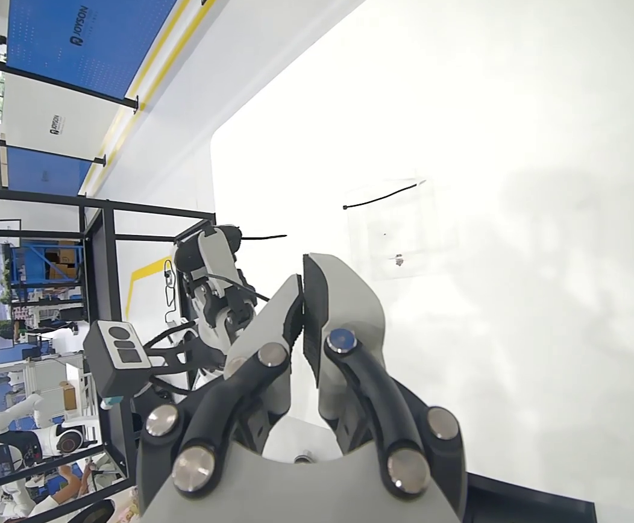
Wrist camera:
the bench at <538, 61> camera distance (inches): 10.2
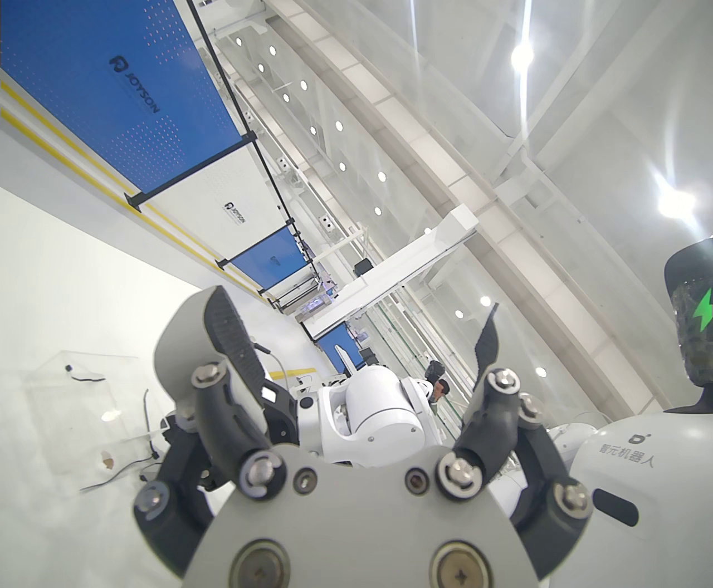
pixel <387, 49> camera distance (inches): 181.8
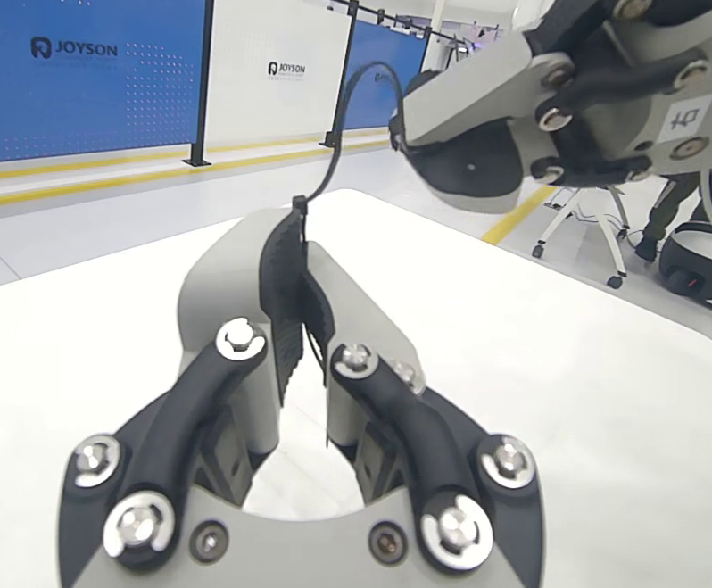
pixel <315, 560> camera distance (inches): 2.4
